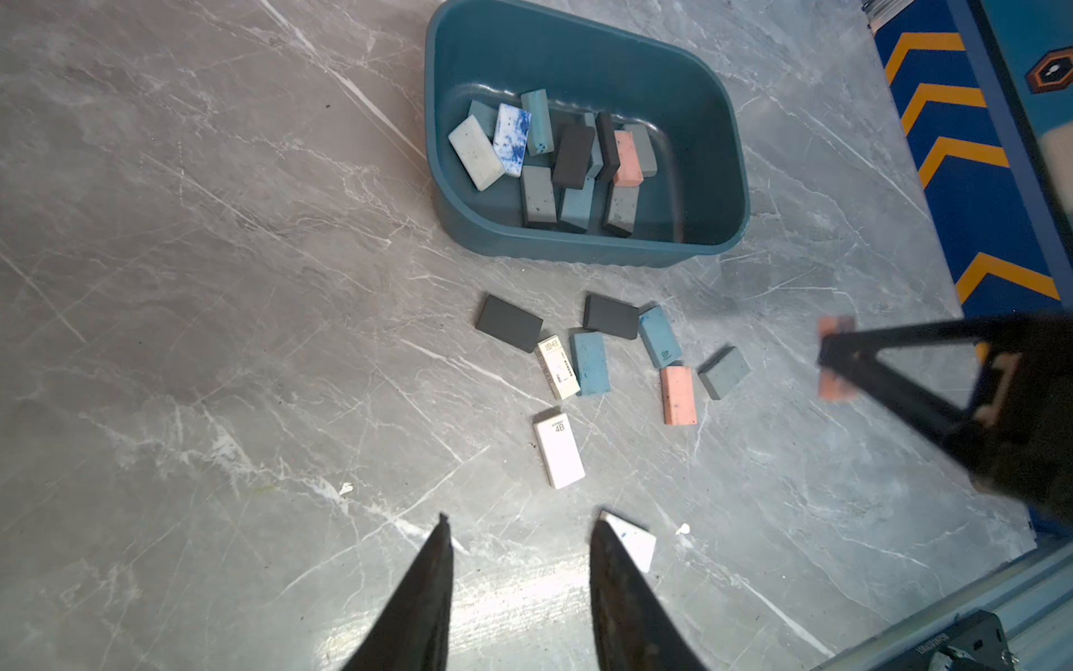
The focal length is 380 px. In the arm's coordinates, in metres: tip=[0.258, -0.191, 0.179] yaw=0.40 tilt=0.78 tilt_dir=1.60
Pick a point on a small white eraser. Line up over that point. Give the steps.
Small white eraser: pixel (560, 455)
Going straight down, the gripper lands at: (441, 474)
Error right in the picture ≈ 0.080 m
Error up in the picture ≈ 0.010 m
Picture right, in the arm's axes = (cos(yaw), sin(yaw)) = (cos(0.40), sin(0.40)) = (0.921, 0.389)
Picture up, in the arm's axes = (-sin(yaw), cos(yaw)) = (-0.389, 0.921)
Move = error right × picture right + error up × picture up = 0.080 × (0.921, 0.389) + 0.010 × (-0.389, 0.921) = (0.070, 0.040) m
Goal = tip + move = (0.258, -0.191) + (0.070, 0.040) = (0.328, -0.151) m
Distance to move = √(0.070² + 0.040²) = 0.081 m
Lined up before moving (within 0.02 m)? 0.081 ≥ 0.02, so no
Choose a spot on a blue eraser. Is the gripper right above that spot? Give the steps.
Blue eraser: pixel (661, 343)
Going straight down, the gripper lands at: (441, 474)
Error right in the picture ≈ 0.171 m
Error up in the picture ≈ 0.089 m
Picture right, in the arm's axes = (cos(yaw), sin(yaw)) = (cos(0.40), sin(0.40)) = (0.921, 0.389)
Picture up, in the arm's axes = (-sin(yaw), cos(yaw)) = (-0.389, 0.921)
Move = error right × picture right + error up × picture up = 0.171 × (0.921, 0.389) + 0.089 × (-0.389, 0.921) = (0.123, 0.148) m
Goal = tip + move = (0.258, -0.191) + (0.123, 0.148) = (0.381, -0.043) m
Distance to move = √(0.123² + 0.148²) = 0.192 m
Lined up (within 0.02 m)? 0.192 ≥ 0.02, so no
